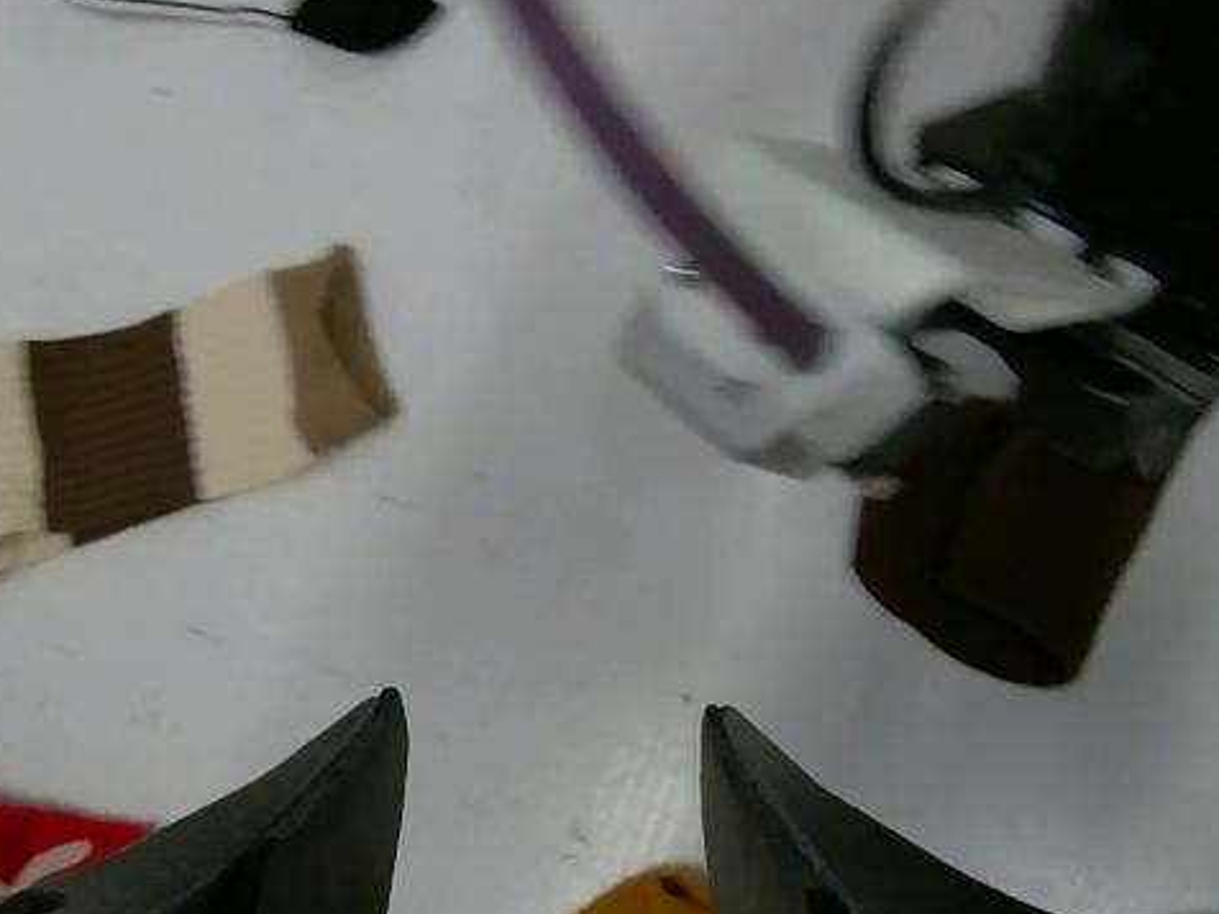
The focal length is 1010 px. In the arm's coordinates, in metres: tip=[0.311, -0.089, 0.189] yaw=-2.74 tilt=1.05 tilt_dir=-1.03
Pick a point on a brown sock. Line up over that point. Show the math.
Brown sock: at (1, 457)
Where the gripper would land: (713, 744)
Error right in the picture ≈ -0.273 m
Error up in the picture ≈ 0.108 m
Picture right, in the arm's axes = (cos(yaw), sin(yaw)) = (cos(-2.74), sin(-2.74)) = (-0.920, -0.391)
Picture up, in the arm's axes = (-sin(yaw), cos(yaw)) = (0.391, -0.920)
Move = error right * picture right + error up * picture up = -0.273 * (-0.920, -0.391) + 0.108 * (0.391, -0.920) = (0.293, 0.007) m
Goal = tip + move = (0.311, -0.089) + (0.293, 0.007) = (0.604, -0.082) m
Distance to move = sqrt(0.293^2 + 0.007^2) = 0.293 m
Lined up to begin with (within 0.02 m)? 0.293 >= 0.02, so no
